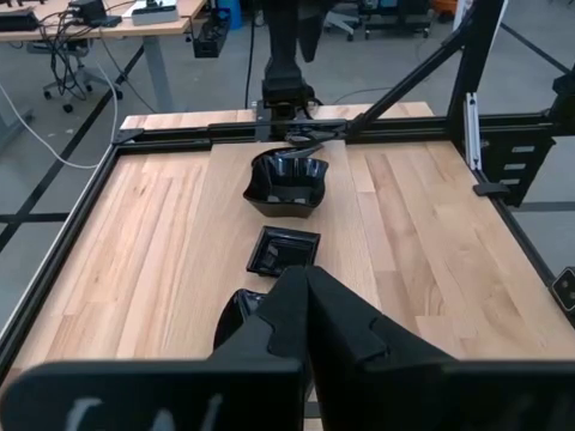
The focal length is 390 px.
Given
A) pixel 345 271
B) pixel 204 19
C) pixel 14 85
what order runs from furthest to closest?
pixel 14 85 > pixel 204 19 > pixel 345 271

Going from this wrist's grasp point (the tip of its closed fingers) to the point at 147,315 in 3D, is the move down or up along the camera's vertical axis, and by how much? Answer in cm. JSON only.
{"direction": "down", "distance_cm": 11.9}

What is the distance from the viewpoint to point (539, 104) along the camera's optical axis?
2628 mm

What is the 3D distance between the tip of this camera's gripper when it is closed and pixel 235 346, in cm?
4.9

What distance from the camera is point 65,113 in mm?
2825

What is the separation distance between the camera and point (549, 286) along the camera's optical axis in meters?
0.550

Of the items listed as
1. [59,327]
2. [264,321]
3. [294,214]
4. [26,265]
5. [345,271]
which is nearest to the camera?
[264,321]

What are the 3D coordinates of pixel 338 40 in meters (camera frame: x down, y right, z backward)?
(-1.671, 0.481, -3.722)

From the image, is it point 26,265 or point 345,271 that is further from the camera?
point 26,265

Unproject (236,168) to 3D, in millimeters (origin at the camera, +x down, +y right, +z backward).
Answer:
(-65, -70, -531)

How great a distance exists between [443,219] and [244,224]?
37.7cm

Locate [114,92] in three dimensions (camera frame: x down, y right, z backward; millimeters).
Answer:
(-919, -1297, -2848)

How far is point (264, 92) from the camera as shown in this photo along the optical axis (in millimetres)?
756

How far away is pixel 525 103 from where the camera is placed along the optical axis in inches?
104.25

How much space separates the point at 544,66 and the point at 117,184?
3.473 meters

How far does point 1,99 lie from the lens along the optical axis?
263.8cm

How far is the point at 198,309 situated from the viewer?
35.9cm

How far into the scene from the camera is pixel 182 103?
9.020 ft

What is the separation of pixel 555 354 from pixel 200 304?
430mm

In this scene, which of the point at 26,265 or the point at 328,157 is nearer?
the point at 328,157

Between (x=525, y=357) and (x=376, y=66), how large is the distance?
10.228 ft

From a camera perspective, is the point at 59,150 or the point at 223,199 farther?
the point at 59,150

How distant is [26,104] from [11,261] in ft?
5.882

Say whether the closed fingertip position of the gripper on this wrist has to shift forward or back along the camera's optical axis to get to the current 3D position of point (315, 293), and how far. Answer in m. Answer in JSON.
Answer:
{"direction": "back", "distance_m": 0.023}

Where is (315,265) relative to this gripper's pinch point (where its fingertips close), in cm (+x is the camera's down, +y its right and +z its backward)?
(3.0, 2.3, -28.7)

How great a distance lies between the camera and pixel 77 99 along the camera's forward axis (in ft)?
9.798

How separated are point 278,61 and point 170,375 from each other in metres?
0.750
